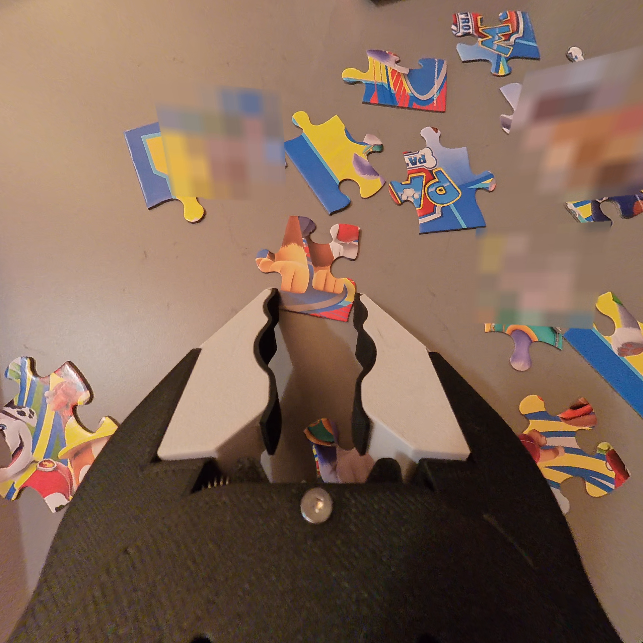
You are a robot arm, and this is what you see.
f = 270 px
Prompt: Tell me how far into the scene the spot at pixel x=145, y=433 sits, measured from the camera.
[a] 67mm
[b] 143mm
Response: [a] 67mm

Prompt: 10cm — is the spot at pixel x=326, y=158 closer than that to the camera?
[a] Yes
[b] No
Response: [b] No

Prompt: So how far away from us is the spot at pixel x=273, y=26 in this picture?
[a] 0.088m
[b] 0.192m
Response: [b] 0.192m

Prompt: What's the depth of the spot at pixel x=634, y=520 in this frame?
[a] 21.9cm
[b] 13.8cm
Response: [b] 13.8cm

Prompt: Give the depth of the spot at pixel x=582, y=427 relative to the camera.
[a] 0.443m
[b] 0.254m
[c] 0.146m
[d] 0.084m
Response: [c] 0.146m

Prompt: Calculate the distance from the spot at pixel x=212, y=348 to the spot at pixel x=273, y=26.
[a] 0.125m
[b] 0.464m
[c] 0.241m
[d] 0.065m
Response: [c] 0.241m

